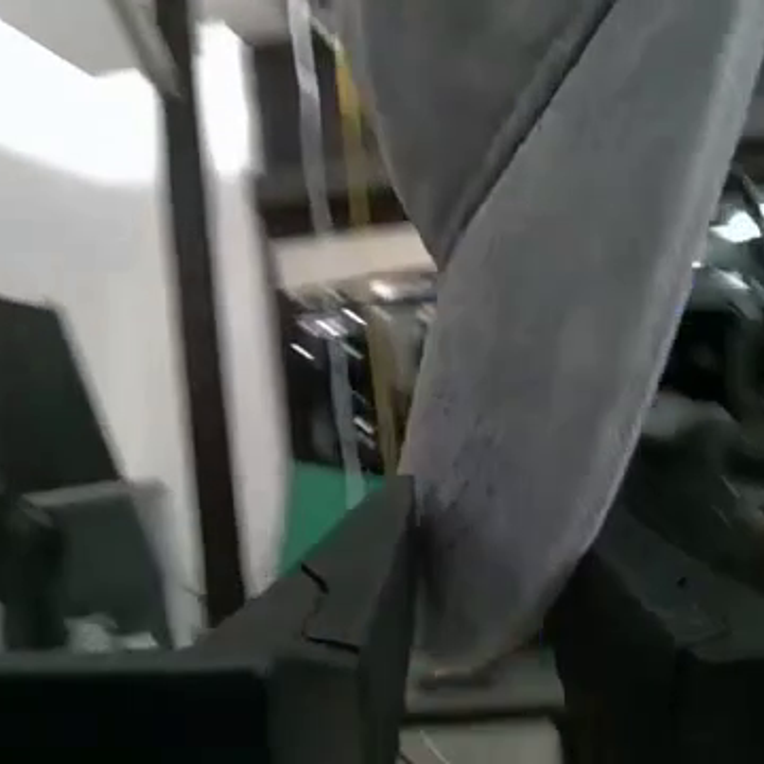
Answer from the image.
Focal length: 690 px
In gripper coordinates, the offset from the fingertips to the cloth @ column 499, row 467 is 1 mm to the right, 10 mm up and 10 mm back.
